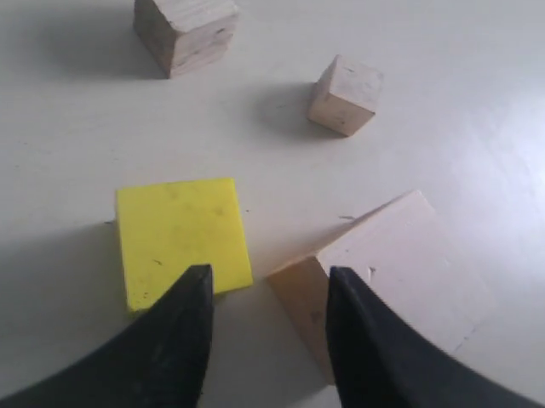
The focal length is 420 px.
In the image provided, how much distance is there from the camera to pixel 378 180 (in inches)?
13.04

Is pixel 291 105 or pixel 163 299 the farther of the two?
pixel 291 105

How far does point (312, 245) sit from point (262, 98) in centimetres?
11.9

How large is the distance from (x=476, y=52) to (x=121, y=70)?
0.340 m

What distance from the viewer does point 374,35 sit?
386 millimetres

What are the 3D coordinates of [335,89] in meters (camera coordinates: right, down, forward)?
(0.046, -0.068, 0.297)

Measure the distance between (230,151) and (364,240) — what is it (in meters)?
0.124

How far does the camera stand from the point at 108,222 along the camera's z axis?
0.841 feet

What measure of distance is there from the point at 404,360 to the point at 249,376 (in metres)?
0.201

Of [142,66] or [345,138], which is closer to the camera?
[142,66]

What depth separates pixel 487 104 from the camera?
15.85 inches

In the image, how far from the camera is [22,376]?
8.55 inches

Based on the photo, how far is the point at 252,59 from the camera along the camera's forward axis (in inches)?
13.11

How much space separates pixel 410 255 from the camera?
22.2 cm

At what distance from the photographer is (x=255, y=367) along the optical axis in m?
0.255

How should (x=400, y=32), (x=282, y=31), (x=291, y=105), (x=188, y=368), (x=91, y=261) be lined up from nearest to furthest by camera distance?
(x=188, y=368) → (x=91, y=261) → (x=291, y=105) → (x=282, y=31) → (x=400, y=32)

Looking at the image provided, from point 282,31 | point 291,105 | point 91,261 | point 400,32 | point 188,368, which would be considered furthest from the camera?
point 400,32

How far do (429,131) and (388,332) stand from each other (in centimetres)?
31.6

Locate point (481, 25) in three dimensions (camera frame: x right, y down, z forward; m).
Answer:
(0.220, -0.167, 0.441)

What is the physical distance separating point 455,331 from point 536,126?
291 millimetres

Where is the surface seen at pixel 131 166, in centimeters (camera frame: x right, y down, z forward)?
(-9.0, -1.2, 27.3)

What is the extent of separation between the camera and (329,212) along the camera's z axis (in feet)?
1.008

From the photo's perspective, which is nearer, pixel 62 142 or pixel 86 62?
pixel 62 142
